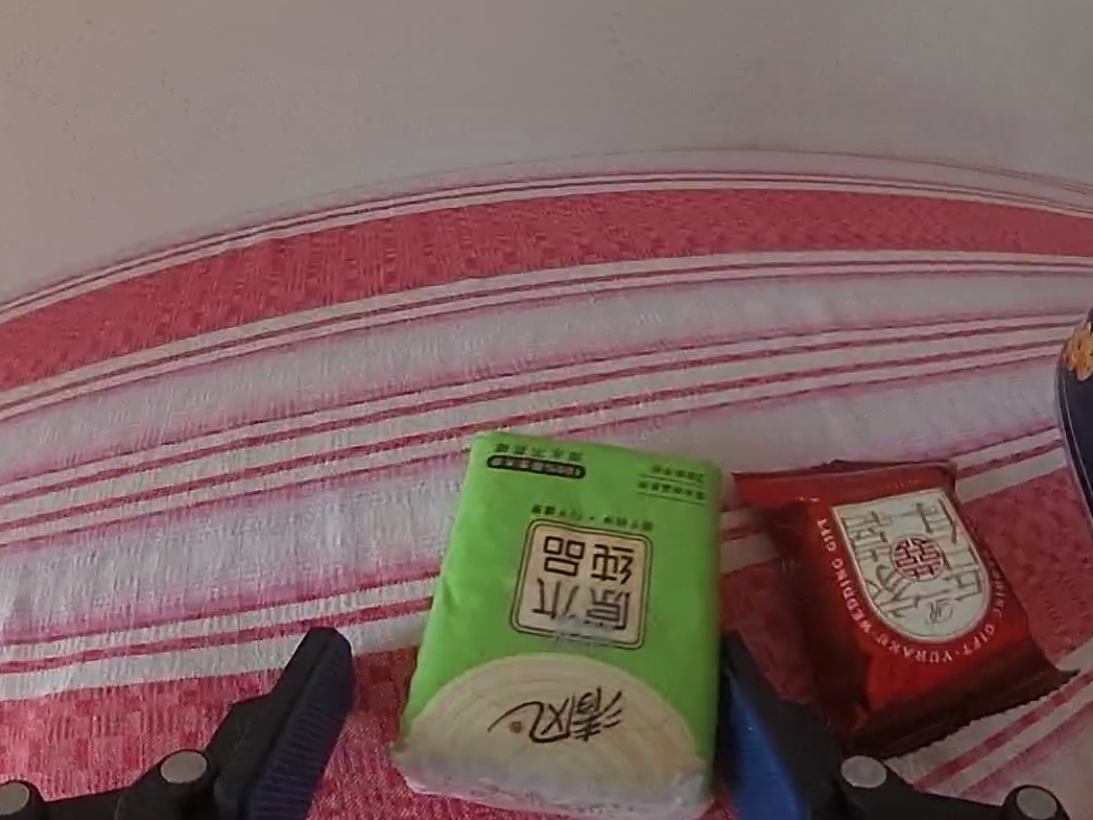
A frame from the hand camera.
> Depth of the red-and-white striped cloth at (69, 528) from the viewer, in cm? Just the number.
13.3
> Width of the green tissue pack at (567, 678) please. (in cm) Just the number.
4.6
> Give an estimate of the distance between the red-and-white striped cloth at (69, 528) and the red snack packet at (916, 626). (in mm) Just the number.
187
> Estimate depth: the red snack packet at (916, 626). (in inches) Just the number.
3.8
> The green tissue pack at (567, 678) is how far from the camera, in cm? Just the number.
9.3
